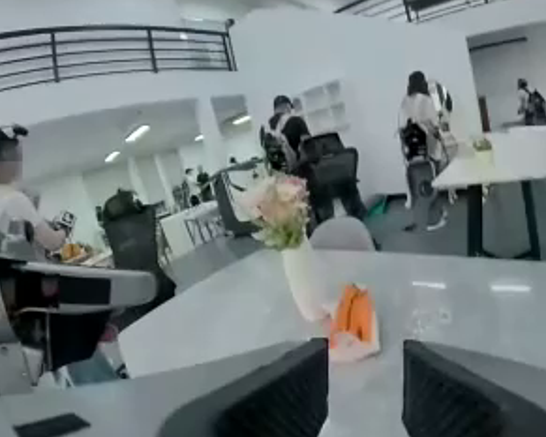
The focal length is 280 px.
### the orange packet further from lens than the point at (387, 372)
yep

